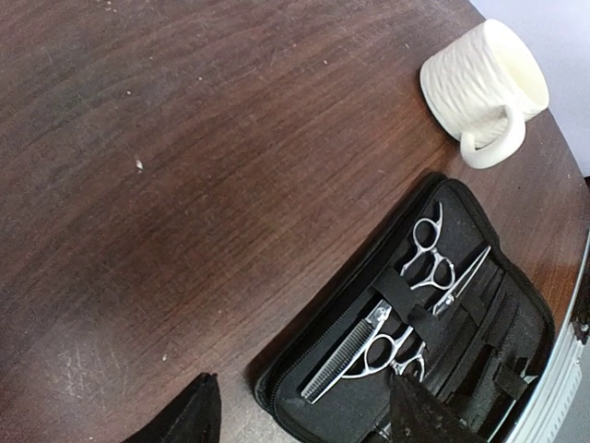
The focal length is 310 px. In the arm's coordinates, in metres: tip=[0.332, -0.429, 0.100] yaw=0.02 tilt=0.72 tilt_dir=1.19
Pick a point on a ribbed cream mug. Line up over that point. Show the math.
Ribbed cream mug: pixel (484, 87)
Where the gripper would land: (259, 352)
Offset right in the image ≈ 0.149 m
Offset up in the image ≈ 0.183 m
Image right, in the arm's axes = (cos(yaw), sin(yaw)) = (cos(0.02), sin(0.02)) = (1.000, 0.020)
Image up, in the arm's axes = (-sin(yaw), cos(yaw)) = (-0.020, 1.000)
Move = offset right · image right + offset up · image up = 0.149 · (1.000, 0.020) + 0.183 · (-0.020, 1.000) = (0.145, 0.186) m
Goal = tip + move = (0.332, -0.429) + (0.145, 0.186) = (0.477, -0.243) m
Distance to move = √(0.145² + 0.186²) = 0.236 m
Lined up before the move (within 0.02 m)? 0.236 ≥ 0.02, so no
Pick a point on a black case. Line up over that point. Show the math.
Black case: pixel (492, 339)
Where the gripper would land: (259, 352)
Offset right in the image ≈ 0.192 m
Offset up in the image ≈ -0.008 m (measured in the arm's xy plane; from this camera angle, the point appears above the landing spot)
Image right, in the arm's axes = (cos(yaw), sin(yaw)) = (cos(0.02), sin(0.02)) = (1.000, 0.020)
Image up, in the arm's axes = (-sin(yaw), cos(yaw)) = (-0.020, 1.000)
Move = offset right · image right + offset up · image up = 0.192 · (1.000, 0.020) + (-0.008) · (-0.020, 1.000) = (0.192, -0.004) m
Goal = tip + move = (0.332, -0.429) + (0.192, -0.004) = (0.524, -0.433) m
Distance to move = √(0.192² + (-0.004)²) = 0.192 m
Lined up before the move (within 0.02 m)? 0.192 ≥ 0.02, so no
